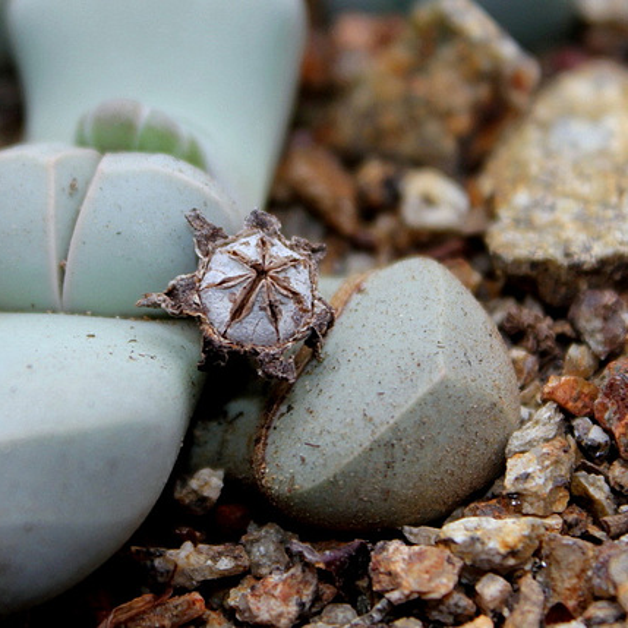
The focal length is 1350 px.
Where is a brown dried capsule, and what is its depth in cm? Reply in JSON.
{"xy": [251, 294], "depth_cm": 9.1}
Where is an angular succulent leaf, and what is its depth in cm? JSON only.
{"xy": [19, 447], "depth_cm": 8.3}
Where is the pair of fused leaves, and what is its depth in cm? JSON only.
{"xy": [73, 226], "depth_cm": 9.5}
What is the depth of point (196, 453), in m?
0.10
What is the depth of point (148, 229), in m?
0.09
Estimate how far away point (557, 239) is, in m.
0.10
